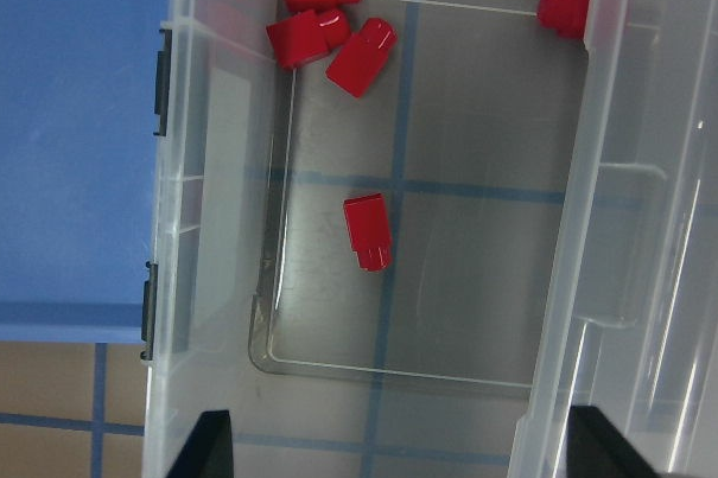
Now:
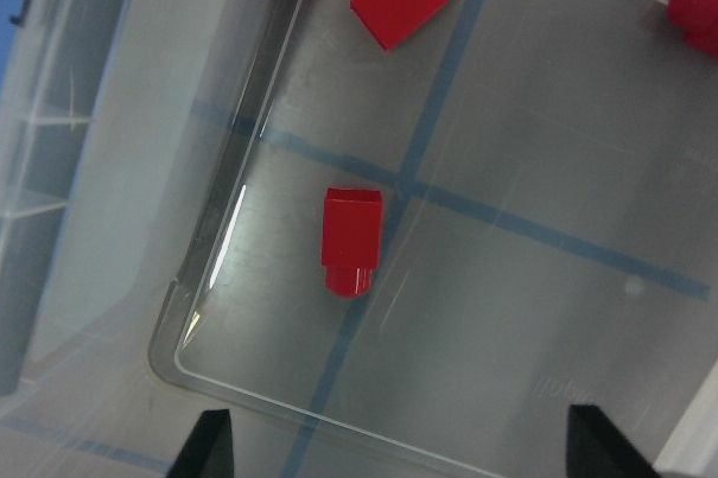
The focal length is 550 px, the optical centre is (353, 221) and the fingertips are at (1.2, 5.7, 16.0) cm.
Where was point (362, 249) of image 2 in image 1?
[378, 232]
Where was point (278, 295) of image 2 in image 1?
[330, 286]
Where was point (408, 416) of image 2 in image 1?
[447, 355]
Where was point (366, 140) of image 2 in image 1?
[362, 161]
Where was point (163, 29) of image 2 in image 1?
[224, 120]
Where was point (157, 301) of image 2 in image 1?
[247, 309]
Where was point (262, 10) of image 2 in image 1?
[271, 95]
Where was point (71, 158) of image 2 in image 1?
[198, 198]
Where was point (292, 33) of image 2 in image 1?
[294, 104]
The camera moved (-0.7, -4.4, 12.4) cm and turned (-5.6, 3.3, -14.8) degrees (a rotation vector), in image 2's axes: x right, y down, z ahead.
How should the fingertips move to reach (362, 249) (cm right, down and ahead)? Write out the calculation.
In image 1: (378, 232)
Lens distortion: small
Without the rotation = (378, 232) rotated by (5.6, -3.3, 14.8) degrees = (350, 181)
Disparity in y = 181 − 249 = -68 px
Pixels from centre = 181 − 221 = -40 px
Depth = (focal length × move down − pixels from centre × move ahead) / disparity = (550 × (-4.4) − (-40) × 12.4) / (-68) = (-2420 − (-496)) / (-68) = -1924 / (-68) = 28.3 cm
Right of the camera = (x − centre x) × depth / focal length = (362 − 353) × 28.3 / 550 = 0.5 cm
Down from the camera = (y − centre y) × depth / focal length = (249 − 221) × 28.3 / 550 = 1.4 cm
Offset = (right, down, depth) − fingertips = (0.5, 1.4, 28.3) − (1.2, 5.7, 16.0) = (-0.7, -4.3, 12.3) cm
Between the fingers? no
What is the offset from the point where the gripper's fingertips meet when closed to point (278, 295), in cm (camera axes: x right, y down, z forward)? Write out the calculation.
In image 1: (330, 286)
Lens distortion: small
Without the rotation = (330, 286) rotated by (5.6, -3.3, 14.8) degrees = (290, 221)
Disparity in y = 221 − 295 = -74 px
Pixels from centre = 221 − 221 = 0 px
Depth = (focal length × move down − pixels from centre × move ahead) / disparity = (550 × (-4.4) − 0 × 12.4) / (-74) = (-2420 − 0) / (-74) = -2420 / (-74) = 32.7 cm
Right of the camera = (x − centre x) × depth / focal length = (278 − 353) × 32.7 / 550 = -4.5 cm
Down from the camera = (y − centre y) × depth / focal length = (295 − 221) × 32.7 / 550 = 4.4 cm
Offset = (right, down, depth) − fingertips = (-4.5, 4.4, 32.7) − (1.2, 5.7, 16.0) = (-5.7, -1.3, 16.7) cm
Between the fingers? no
